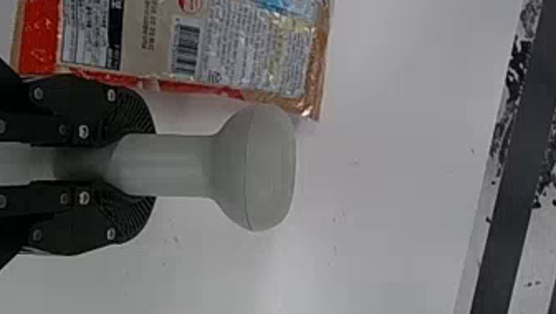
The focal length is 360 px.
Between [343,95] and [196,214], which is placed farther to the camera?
[343,95]

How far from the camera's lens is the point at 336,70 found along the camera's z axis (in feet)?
1.153

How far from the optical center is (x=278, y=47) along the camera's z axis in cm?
27.7

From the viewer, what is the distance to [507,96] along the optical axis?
5.699ft

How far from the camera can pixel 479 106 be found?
45.5cm

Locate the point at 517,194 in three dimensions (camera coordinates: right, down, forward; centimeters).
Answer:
(121.3, 19.0, 185.0)

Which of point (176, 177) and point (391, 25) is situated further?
point (391, 25)

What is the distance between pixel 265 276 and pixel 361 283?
12.0cm

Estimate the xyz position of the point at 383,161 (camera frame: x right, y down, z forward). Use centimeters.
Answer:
(11.2, 0.5, 39.0)

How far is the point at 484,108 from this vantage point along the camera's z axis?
46.0 cm

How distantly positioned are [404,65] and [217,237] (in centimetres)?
26.6

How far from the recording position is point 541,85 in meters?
1.859

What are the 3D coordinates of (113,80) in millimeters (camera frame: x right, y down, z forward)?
(-108, -51, 232)

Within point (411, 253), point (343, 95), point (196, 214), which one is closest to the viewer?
point (196, 214)

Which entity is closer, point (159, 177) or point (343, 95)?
point (159, 177)

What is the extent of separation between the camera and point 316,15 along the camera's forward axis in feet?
0.953

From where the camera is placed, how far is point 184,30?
240 millimetres

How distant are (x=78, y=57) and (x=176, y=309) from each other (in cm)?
21.1

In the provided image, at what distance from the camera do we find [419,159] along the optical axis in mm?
415

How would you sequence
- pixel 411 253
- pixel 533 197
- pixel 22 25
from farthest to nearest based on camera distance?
1. pixel 533 197
2. pixel 411 253
3. pixel 22 25

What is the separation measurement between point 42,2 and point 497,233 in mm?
2065

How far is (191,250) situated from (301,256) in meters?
0.112

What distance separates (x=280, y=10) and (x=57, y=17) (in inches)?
5.91
